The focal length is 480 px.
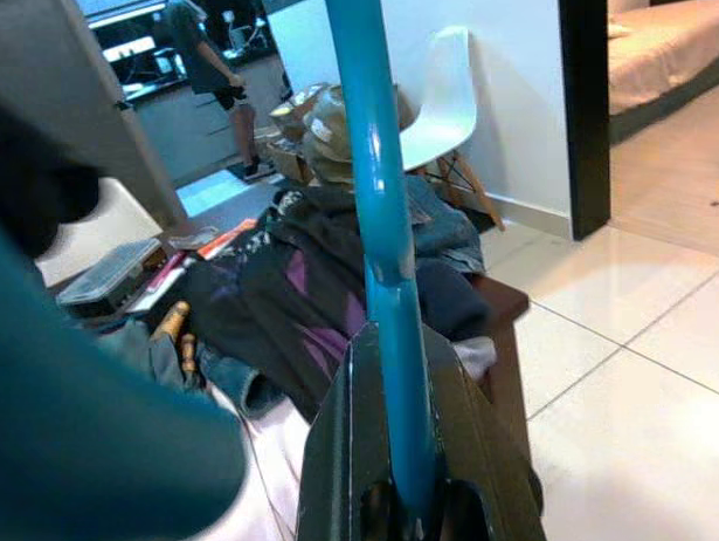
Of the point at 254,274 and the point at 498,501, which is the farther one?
the point at 254,274

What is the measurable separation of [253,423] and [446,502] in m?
0.300

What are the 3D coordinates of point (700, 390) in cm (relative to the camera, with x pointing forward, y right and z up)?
(106.8, 76.4, -26.8)

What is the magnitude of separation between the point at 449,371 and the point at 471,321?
27.9 cm

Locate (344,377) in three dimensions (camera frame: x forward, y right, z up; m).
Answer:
(0.081, -0.003, -0.018)

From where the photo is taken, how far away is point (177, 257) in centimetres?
76.5

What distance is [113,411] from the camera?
65mm

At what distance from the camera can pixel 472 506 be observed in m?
0.064

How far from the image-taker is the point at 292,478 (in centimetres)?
31.8

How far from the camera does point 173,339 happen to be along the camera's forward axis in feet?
1.300

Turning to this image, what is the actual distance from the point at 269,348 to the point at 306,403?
0.164 feet

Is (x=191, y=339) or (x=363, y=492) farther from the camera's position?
(x=191, y=339)

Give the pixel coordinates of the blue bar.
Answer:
[377,226]

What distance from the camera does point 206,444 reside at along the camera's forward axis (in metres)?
0.076

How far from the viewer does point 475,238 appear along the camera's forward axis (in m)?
0.512

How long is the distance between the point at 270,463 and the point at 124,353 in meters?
0.229

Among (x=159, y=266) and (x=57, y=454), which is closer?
(x=57, y=454)

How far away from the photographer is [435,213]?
489 millimetres
